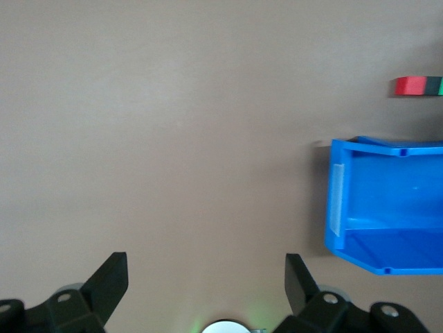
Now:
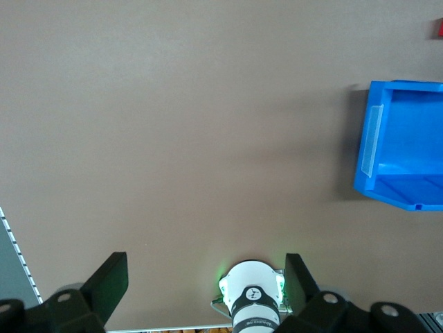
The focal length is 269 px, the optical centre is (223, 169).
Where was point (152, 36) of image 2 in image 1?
[116, 98]
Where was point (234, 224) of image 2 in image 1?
[205, 281]
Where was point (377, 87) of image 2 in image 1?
[337, 147]
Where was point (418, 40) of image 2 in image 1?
[376, 99]
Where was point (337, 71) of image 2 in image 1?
[299, 129]
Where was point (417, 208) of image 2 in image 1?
[386, 272]
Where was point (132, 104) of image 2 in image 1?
[97, 162]
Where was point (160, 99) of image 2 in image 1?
[124, 157]
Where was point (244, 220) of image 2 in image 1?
[215, 277]
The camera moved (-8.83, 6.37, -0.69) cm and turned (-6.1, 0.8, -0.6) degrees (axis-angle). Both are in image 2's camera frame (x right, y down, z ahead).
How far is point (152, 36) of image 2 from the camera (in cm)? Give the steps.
In image 1: (116, 98)
Lens distortion: small
With the camera's turn undone = (116, 98) rotated by (6.1, -0.8, 0.6) degrees = (109, 65)
Parallax in x = 109 - 152 = -43 px
Pixels from centre = 109 - 223 = -114 px
Depth = (focal length · move right - pixels from centre · move ahead) / parallax = (269 · (-8.83) - (-114) · (-0.69)) / (-43) = (-2375.27 - 78.66) / (-43) = -2453.93 / (-43) = 57.1 cm
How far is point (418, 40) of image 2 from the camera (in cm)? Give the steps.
In image 1: (376, 99)
Lens distortion: small
With the camera's turn undone = (376, 99) rotated by (6.1, -0.8, 0.6) degrees = (377, 70)
Parallax in x = 377 - 418 = -41 px
Pixels from centre = 377 - 223 = 154 px
Depth = (focal length · move right - pixels from centre · move ahead) / parallax = (269 · (-8.83) - 154 · (-0.69)) / (-41) = (-2375.27 - (-106.26)) / (-41) = -2269.01 / (-41) = 55.3 cm
